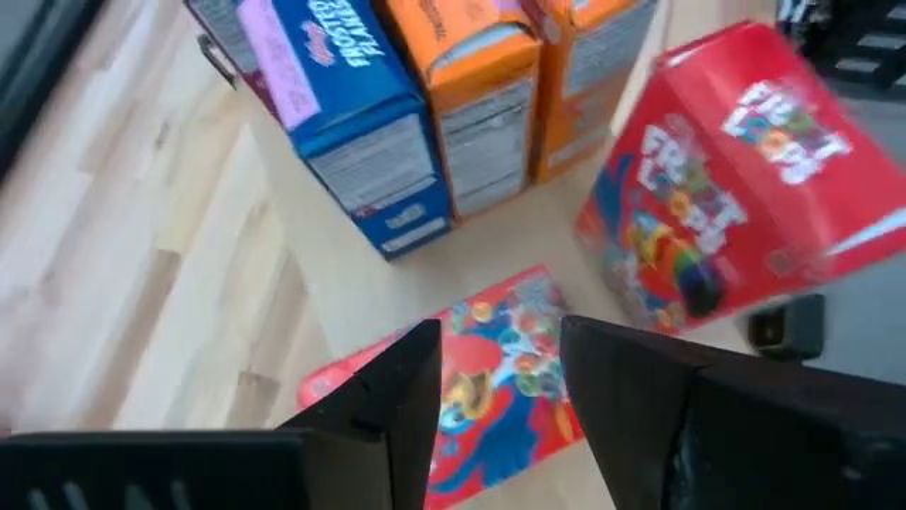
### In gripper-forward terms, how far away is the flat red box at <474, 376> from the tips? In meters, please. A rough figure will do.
0.08

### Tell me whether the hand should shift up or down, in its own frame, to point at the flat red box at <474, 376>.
down

